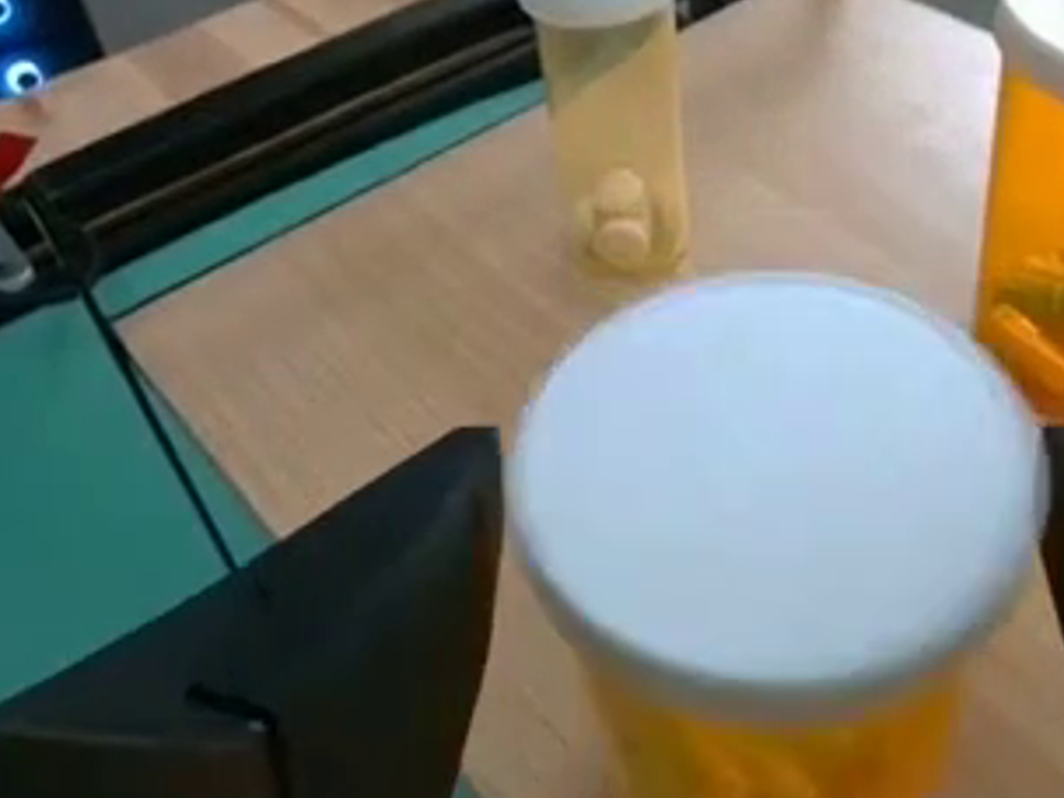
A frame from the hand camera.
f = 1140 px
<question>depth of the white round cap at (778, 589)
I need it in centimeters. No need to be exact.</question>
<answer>Roughly 9 cm.</answer>
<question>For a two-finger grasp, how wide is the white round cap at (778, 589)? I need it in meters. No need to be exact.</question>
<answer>Roughly 0.04 m.</answer>
